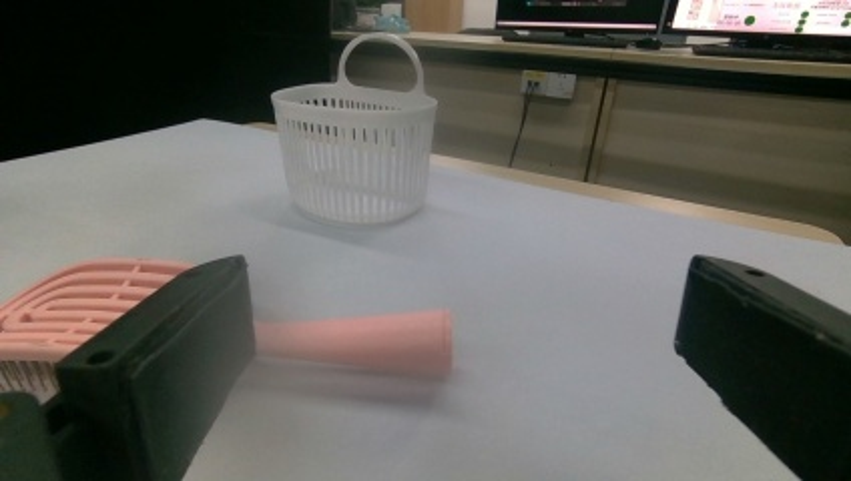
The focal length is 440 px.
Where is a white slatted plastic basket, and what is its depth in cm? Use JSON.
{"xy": [356, 131], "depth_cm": 31.5}
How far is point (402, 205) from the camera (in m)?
0.36
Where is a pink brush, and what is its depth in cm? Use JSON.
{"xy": [73, 305], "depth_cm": 20.2}
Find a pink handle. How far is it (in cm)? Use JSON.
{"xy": [398, 343], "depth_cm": 19.2}
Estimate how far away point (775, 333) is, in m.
0.07
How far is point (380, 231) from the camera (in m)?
0.35
